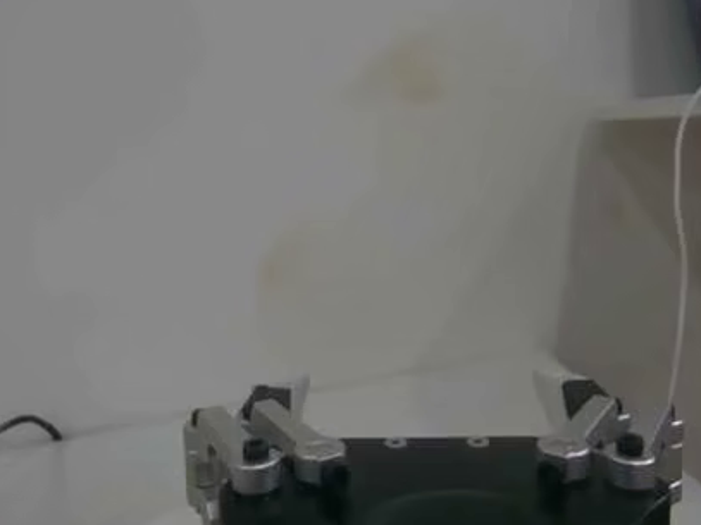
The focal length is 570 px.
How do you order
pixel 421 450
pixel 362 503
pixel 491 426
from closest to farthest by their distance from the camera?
pixel 362 503
pixel 421 450
pixel 491 426

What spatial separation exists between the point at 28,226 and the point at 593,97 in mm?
604

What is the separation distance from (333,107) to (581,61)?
27.6cm

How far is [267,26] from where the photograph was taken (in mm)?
568

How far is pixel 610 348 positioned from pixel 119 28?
0.630m

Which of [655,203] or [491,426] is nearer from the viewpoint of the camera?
[491,426]

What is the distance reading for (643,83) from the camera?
0.606 metres

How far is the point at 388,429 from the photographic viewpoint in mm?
520

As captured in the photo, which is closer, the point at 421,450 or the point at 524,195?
the point at 421,450

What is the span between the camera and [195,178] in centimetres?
58.7

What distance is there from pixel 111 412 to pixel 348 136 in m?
0.381

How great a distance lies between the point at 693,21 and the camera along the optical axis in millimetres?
552

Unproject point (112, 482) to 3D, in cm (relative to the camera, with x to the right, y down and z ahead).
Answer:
(-20.4, 19.0, 50.8)

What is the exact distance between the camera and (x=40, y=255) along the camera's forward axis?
0.588 metres

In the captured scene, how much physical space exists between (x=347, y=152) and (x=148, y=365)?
0.305 meters

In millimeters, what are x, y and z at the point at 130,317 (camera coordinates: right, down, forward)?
(-226, 57, 604)

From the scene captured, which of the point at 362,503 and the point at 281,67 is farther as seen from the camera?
the point at 281,67

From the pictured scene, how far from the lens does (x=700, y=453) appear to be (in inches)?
26.64

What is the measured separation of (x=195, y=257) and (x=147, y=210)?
2.59 inches

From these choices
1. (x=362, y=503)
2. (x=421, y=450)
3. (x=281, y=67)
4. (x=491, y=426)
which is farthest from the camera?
(x=281, y=67)

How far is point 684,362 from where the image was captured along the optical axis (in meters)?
0.661

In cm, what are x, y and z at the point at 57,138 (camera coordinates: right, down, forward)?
(-28.3, -12.0, 57.0)

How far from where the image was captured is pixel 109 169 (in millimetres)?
579
